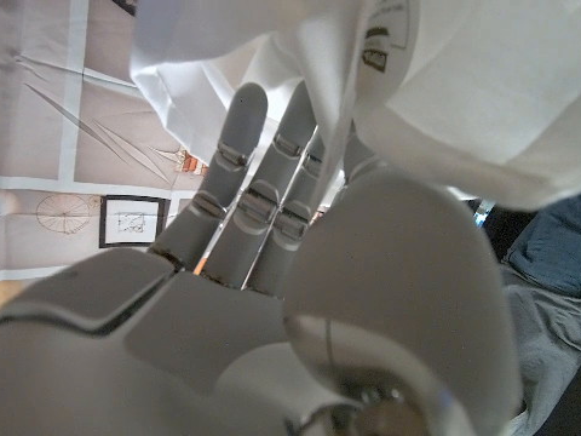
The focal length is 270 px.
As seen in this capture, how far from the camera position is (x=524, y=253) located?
790 mm

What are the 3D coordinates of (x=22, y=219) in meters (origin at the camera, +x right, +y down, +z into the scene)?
(-0.391, 0.003, 0.394)

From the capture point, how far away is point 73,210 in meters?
0.432

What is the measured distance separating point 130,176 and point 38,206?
0.129 meters

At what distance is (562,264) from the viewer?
72.0 cm

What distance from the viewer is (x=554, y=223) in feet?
2.437

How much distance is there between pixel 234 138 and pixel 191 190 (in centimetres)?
49.0

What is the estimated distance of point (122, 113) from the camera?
1.413 feet

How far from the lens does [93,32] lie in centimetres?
37.3

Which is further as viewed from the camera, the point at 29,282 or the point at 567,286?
the point at 567,286

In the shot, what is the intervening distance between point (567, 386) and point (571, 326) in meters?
0.183

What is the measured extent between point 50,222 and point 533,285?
1141 millimetres

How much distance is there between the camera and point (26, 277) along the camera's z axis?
1.388ft

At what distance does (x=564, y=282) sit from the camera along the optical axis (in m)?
0.713

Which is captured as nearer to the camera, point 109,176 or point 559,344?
point 109,176

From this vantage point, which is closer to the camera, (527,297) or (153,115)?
(153,115)

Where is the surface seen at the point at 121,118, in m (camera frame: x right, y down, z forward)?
(-0.267, -0.145, 0.432)

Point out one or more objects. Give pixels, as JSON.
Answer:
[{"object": "cloth", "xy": [469, 96]}]
